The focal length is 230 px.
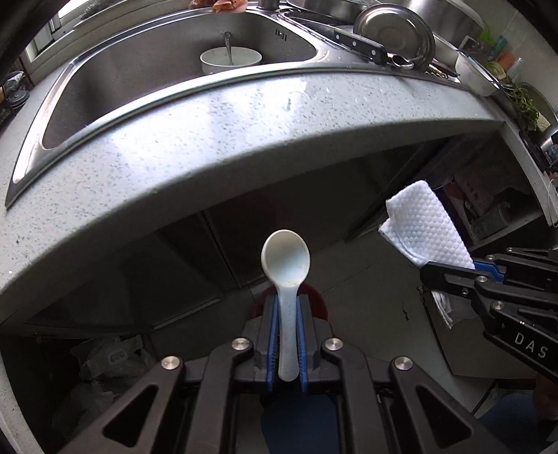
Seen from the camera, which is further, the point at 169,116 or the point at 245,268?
the point at 245,268

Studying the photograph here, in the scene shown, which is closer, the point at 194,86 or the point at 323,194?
the point at 194,86

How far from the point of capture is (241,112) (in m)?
0.166

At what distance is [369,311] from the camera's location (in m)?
0.813

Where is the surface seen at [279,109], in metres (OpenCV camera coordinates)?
(0.000, -0.099, 0.172)

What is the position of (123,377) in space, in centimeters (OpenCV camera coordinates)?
(-50.7, 46.7, 47.5)

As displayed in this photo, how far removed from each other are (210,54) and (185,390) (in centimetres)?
54.1

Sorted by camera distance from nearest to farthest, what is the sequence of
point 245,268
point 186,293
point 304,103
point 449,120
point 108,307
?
point 304,103
point 449,120
point 108,307
point 186,293
point 245,268

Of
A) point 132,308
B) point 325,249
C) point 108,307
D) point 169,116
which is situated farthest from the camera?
point 325,249

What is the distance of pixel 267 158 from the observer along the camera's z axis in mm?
157

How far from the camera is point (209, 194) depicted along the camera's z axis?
154mm

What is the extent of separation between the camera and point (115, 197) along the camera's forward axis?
12.6cm

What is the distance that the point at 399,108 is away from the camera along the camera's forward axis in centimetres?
20.5

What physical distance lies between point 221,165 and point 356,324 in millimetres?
841

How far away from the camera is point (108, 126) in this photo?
0.481ft

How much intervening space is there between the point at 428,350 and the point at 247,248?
0.968 metres

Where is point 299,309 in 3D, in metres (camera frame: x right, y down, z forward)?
(0.010, 0.041, 0.107)

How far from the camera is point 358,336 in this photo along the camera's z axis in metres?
0.769

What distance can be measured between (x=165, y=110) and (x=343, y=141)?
0.156m

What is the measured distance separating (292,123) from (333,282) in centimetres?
77.1

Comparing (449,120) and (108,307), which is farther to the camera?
(108,307)

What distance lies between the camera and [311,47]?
246 mm

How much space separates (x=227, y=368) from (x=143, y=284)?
31.3 cm
